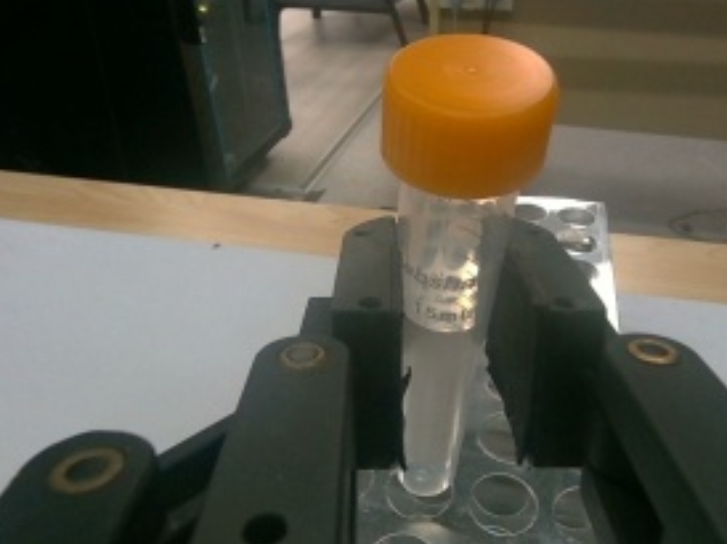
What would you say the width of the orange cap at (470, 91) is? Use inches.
0.7 in.
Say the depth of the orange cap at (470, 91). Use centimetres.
5.7 cm.
